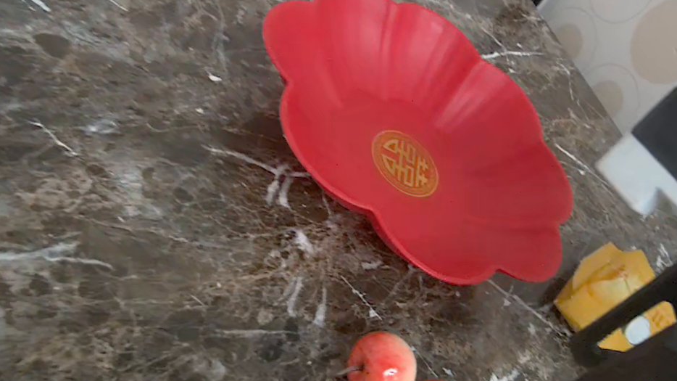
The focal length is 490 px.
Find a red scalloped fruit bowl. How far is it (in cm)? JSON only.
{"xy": [414, 130], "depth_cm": 40.9}
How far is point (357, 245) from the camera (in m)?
0.32
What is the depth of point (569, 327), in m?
0.39
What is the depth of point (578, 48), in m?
0.78
